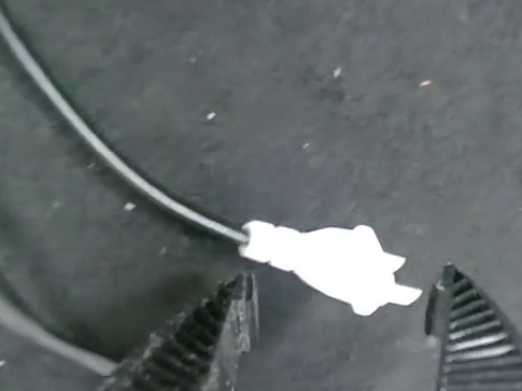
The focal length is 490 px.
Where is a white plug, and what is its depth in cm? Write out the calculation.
Pixel: (329, 263)
Endpoints: (317, 290), (348, 229)
Size in pixels = √((348 − 317)² + (290 − 229)²) = 68 px
Actual size ≈ 2.2 cm
Depth = focal length × actual size ÷ size in pixels = 490 × 2.2 ÷ 68 = 15.9 cm
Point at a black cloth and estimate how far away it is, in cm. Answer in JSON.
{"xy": [410, 59], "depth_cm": 13.1}
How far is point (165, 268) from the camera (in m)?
0.12
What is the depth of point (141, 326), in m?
0.13
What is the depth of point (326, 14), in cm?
11.5
